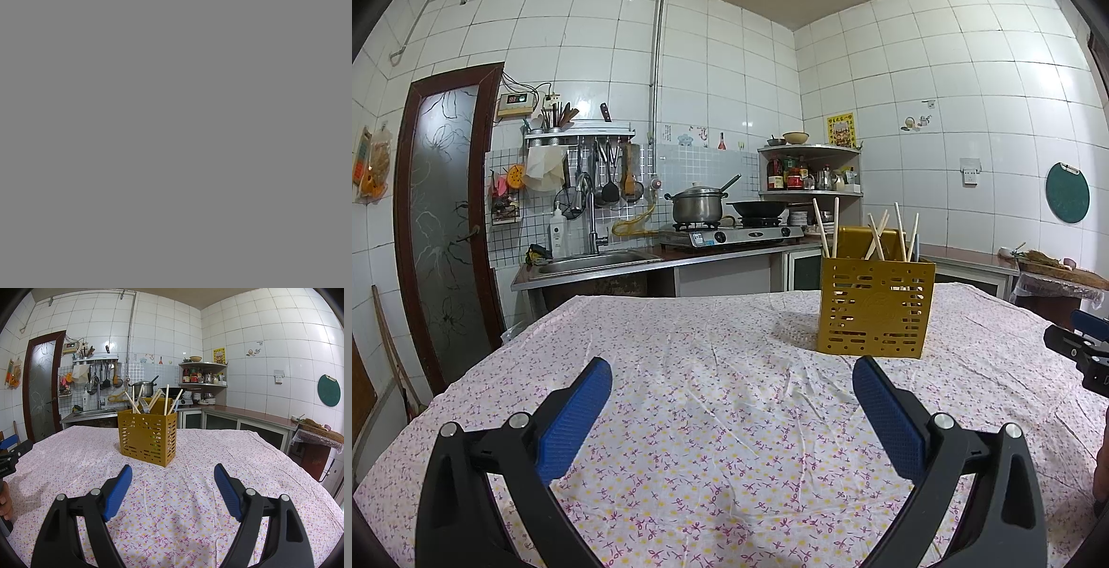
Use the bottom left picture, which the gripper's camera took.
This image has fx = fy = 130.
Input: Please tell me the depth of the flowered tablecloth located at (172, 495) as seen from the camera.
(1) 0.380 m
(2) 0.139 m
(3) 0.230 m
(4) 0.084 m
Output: (3) 0.230 m
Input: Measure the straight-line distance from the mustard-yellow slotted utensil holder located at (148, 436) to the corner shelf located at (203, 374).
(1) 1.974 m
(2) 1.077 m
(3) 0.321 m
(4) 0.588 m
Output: (1) 1.974 m
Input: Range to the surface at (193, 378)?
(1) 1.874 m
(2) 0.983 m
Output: (1) 1.874 m
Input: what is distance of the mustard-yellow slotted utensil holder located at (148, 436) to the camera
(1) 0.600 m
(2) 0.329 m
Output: (2) 0.329 m
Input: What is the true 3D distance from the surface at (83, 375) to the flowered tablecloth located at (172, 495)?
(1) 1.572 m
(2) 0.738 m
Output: (1) 1.572 m
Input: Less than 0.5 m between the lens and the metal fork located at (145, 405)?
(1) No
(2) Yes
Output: (2) Yes
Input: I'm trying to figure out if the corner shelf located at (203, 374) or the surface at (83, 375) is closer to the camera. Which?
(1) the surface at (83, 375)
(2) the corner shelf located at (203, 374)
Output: (1) the surface at (83, 375)
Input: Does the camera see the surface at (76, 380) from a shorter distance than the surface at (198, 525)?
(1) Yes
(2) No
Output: (2) No
